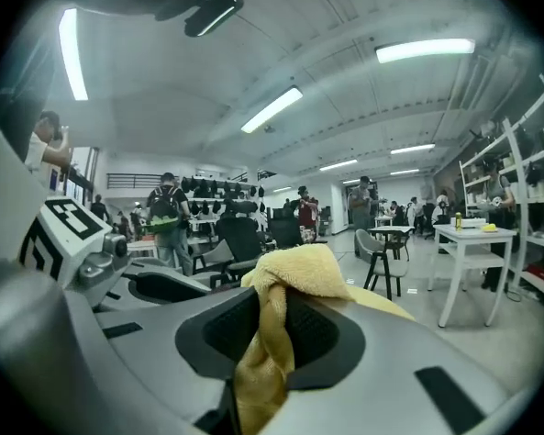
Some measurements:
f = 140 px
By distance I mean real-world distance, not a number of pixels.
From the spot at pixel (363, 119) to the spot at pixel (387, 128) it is 0.9 m.
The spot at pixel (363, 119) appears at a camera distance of 2.2 m.
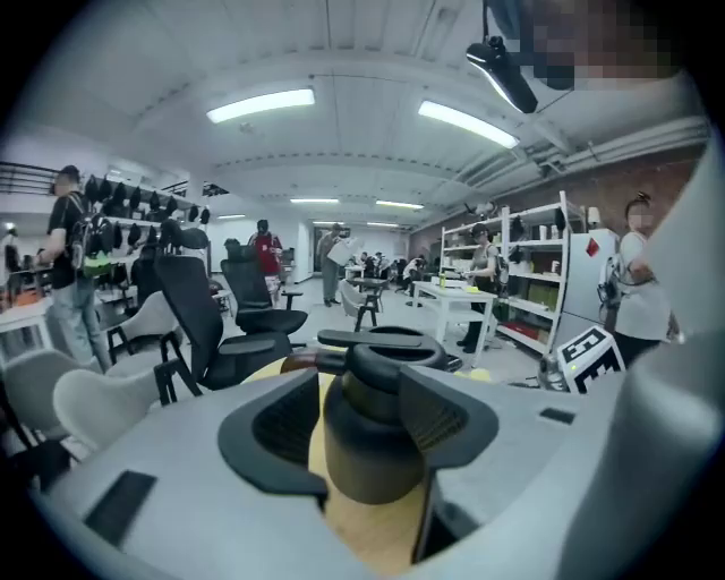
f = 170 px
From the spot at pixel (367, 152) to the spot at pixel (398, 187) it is 1.6 m.
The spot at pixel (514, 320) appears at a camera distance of 2.1 m.
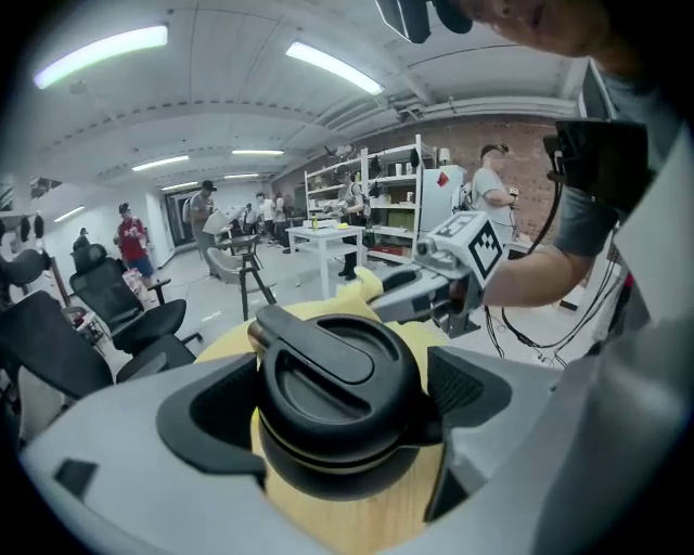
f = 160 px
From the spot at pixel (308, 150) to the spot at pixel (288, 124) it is 1.7 m.
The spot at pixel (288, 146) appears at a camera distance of 3.9 m.
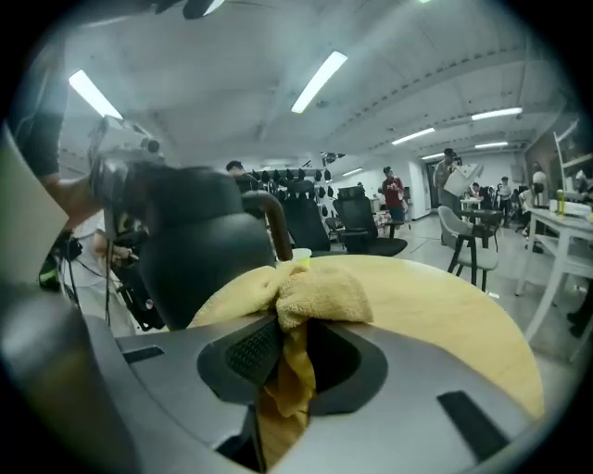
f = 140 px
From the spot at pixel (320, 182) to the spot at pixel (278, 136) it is 1.6 m.
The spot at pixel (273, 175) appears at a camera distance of 2.6 m.
